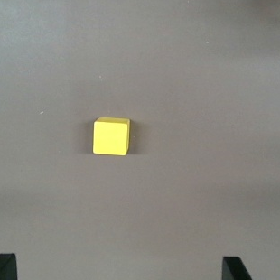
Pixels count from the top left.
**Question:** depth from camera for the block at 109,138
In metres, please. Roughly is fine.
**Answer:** 0.52

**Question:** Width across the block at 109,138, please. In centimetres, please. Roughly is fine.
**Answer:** 5

